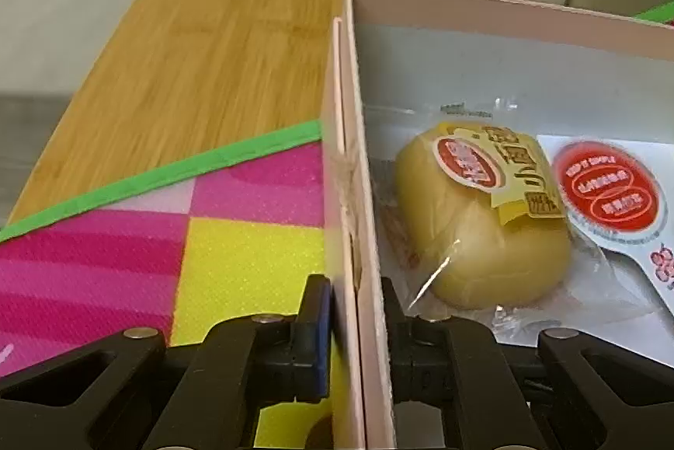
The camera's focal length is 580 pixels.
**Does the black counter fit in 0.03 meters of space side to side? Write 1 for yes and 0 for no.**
Black counter not visible

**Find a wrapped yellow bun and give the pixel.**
(479, 222)

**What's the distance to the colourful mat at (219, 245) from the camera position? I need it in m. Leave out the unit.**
0.190

